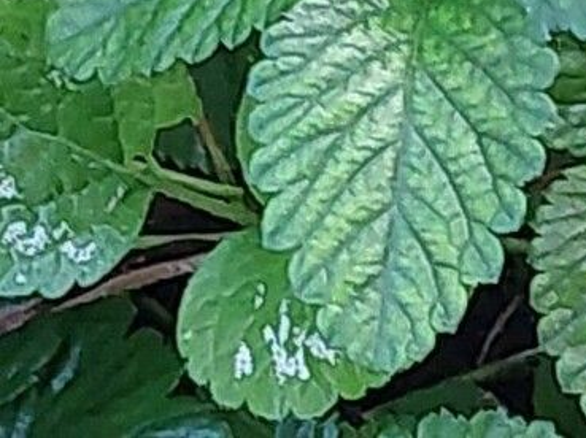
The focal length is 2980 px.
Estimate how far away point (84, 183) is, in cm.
30.0
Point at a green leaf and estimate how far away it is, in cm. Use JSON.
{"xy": [396, 153], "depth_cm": 26.6}
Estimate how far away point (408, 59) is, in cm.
27.2
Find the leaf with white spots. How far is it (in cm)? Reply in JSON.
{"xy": [261, 337], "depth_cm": 28.7}
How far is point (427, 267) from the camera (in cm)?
26.3
